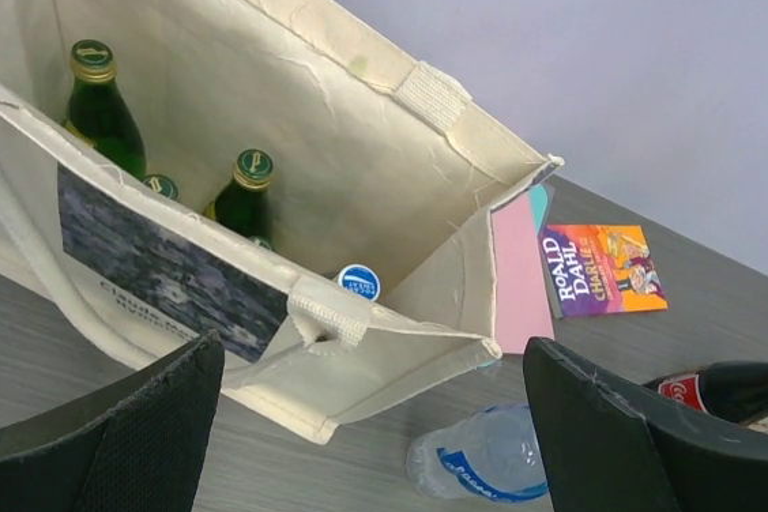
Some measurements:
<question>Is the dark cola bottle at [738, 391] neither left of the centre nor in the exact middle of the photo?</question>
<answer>yes</answer>
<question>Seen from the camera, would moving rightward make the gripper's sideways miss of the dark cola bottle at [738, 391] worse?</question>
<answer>no</answer>
